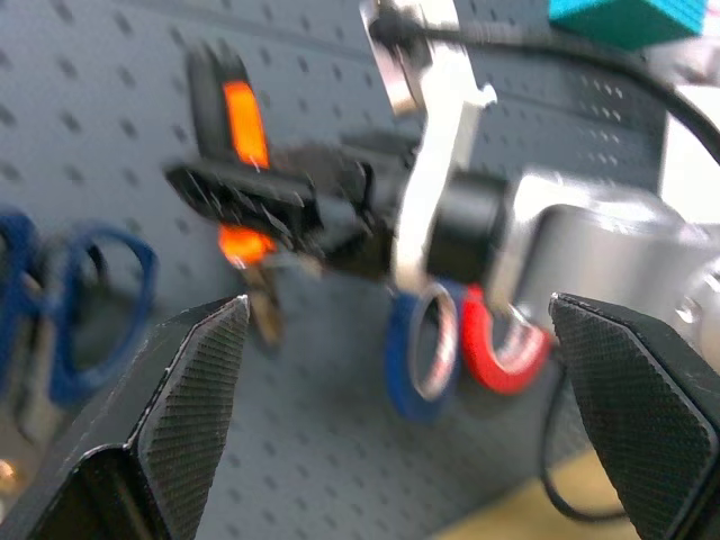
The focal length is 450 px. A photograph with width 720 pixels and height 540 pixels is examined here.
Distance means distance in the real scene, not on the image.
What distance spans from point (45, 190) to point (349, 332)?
0.651 feet

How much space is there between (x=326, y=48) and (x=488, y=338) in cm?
25.5

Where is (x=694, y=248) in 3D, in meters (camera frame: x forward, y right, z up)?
(0.139, 0.106, 0.007)

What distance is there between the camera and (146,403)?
2.43 inches

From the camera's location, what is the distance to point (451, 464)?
16.30 inches

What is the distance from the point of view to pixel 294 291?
289mm

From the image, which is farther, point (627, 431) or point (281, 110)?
point (281, 110)

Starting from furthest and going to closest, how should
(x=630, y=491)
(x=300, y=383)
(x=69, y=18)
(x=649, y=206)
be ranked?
(x=300, y=383) → (x=69, y=18) → (x=649, y=206) → (x=630, y=491)

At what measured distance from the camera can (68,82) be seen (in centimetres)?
21.4

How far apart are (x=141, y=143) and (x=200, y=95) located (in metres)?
0.046

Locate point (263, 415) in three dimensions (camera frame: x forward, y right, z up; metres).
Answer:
(0.292, -0.063, -0.096)

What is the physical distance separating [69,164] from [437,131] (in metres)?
0.180

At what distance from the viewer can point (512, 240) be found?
0.524ft

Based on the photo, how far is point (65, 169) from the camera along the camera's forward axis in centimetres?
21.6

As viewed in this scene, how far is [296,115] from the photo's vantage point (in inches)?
11.26

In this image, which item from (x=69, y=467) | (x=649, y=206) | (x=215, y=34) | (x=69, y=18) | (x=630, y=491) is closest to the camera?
(x=69, y=467)

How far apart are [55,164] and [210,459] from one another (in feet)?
0.653

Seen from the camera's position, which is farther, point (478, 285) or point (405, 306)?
point (405, 306)

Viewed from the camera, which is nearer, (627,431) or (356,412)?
(627,431)

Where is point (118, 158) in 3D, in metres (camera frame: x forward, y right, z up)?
(0.229, -0.125, 0.059)

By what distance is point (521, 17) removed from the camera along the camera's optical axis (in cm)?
39.6

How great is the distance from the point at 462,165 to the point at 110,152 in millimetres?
178

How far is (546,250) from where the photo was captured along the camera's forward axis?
0.155m
